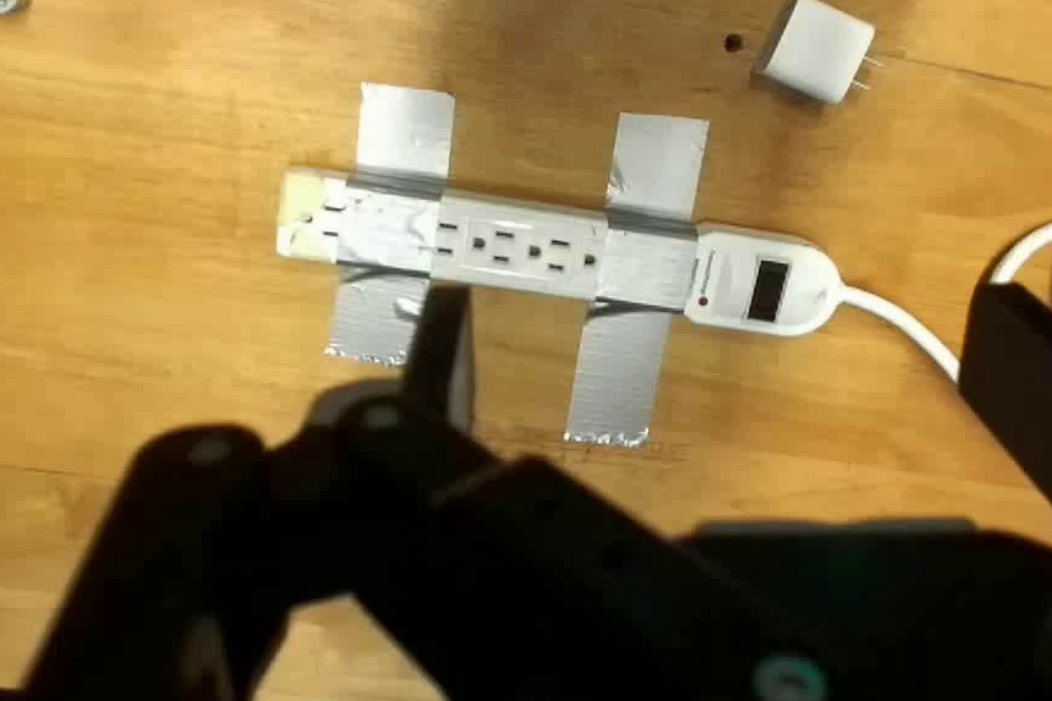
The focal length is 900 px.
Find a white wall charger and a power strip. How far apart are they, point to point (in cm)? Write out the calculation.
White wall charger: at (817, 51), depth ≈ 43.6 cm
Power strip: at (526, 247), depth ≈ 45.3 cm
Offset across the image ≈ 17.1 cm
Depth offset = 45.3 - 43.6 = 1.7 cm
Total distance = sqrt(offset across the image^2 + depth offset^2) = sqrt(17.1^2 + 1.7^2) = 17.2 cm
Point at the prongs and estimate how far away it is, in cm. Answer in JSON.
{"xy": [869, 60], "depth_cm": 45.8}
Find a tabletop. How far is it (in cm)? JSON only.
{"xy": [121, 116], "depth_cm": 45.7}
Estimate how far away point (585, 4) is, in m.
0.448
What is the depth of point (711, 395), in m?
0.506
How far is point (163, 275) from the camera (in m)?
0.479
